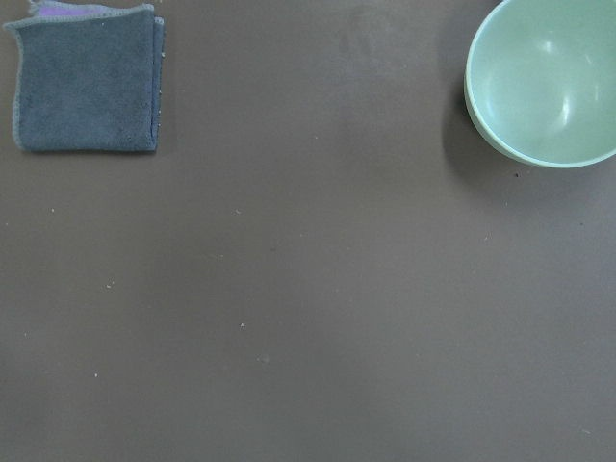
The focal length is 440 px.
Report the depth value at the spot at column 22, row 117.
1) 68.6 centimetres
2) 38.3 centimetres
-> 2
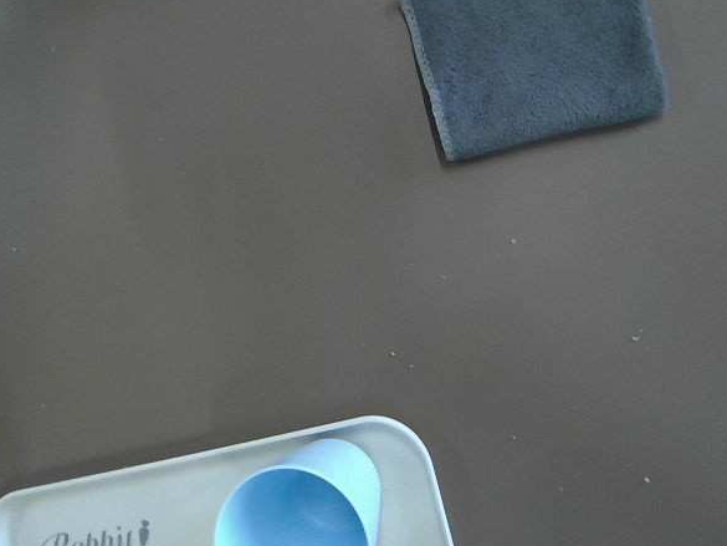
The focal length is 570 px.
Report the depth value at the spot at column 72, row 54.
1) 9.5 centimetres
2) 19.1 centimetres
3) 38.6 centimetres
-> 3
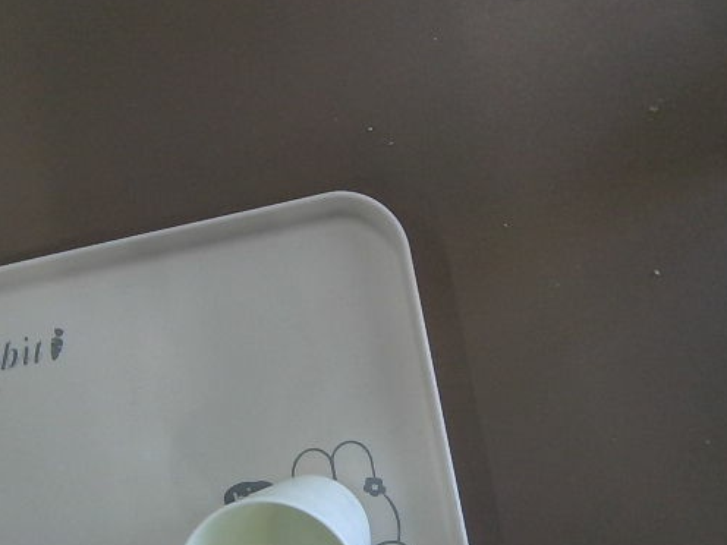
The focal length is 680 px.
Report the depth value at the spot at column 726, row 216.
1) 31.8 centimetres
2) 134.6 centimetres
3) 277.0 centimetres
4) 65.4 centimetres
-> 1
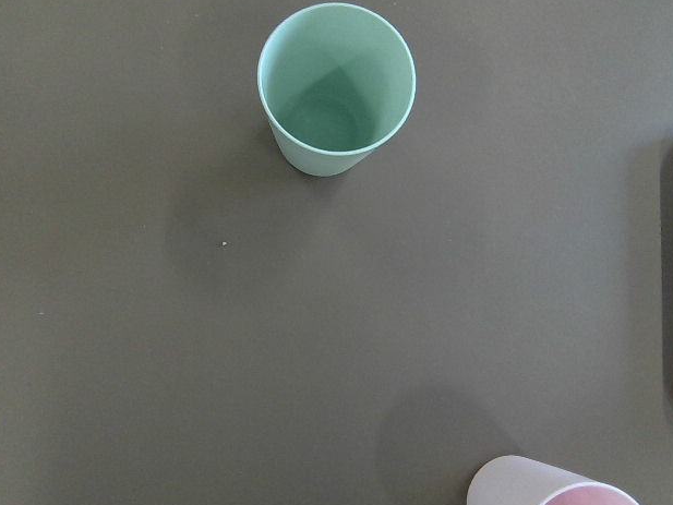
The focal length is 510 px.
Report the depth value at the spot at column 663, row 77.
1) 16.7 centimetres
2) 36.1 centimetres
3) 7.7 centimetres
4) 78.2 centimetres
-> 2
